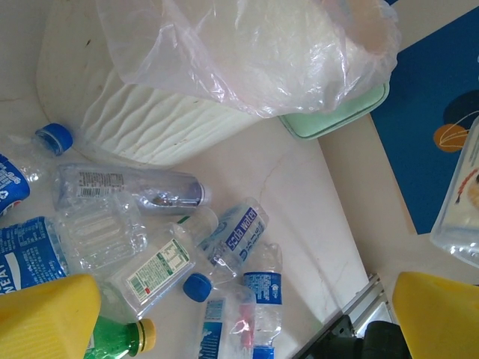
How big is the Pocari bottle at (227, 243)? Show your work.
True span ≈ 16.1 cm
Edge pixels: (193, 300), (254, 199)
Span in pixels = √((254 - 193)² + (300 - 199)²) = 118 px
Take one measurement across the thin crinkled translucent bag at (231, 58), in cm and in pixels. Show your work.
True span ≈ 21.1 cm
Edge pixels: (112, 58), (395, 58)
Span in pixels = 395 - 112 = 283 px
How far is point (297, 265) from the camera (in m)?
0.545
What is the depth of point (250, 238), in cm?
40.5
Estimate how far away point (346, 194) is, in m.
0.795
